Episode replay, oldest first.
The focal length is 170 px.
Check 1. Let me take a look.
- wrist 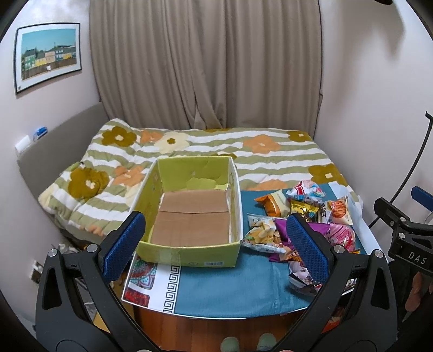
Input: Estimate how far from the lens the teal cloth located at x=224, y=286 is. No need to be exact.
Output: 31 cm
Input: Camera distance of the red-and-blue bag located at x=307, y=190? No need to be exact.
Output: 41 cm
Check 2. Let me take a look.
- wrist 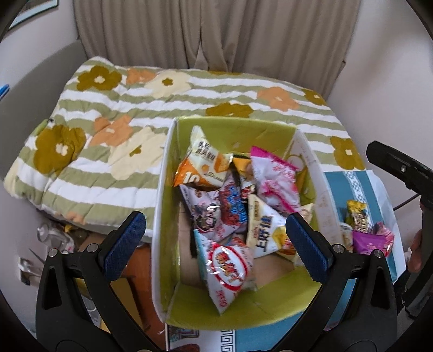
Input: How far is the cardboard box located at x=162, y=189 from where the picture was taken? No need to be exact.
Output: 19 cm
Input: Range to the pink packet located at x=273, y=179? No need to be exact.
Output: 25 cm
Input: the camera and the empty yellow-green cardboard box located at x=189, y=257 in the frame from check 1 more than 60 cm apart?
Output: no
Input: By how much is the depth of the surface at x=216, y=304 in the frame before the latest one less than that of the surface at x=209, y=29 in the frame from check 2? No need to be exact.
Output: 51 cm
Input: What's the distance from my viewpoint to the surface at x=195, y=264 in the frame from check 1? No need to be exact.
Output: 34 cm
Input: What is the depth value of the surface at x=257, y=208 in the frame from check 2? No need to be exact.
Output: 25 cm
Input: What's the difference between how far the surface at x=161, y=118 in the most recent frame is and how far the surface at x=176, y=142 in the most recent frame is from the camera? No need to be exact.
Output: 44 cm
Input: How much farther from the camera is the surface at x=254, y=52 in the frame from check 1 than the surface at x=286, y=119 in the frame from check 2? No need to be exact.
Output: 28 cm
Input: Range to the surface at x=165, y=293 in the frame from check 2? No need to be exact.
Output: 14 cm
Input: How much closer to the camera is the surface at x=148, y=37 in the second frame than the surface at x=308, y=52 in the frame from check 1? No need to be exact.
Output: 20 cm
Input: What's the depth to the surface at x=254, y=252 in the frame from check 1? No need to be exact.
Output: 38 cm
